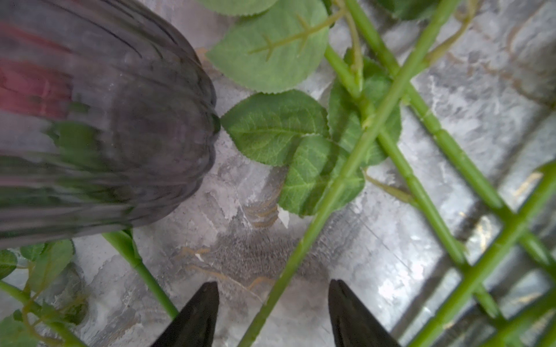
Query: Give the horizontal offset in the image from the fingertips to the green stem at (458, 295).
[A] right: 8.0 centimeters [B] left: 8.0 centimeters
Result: A
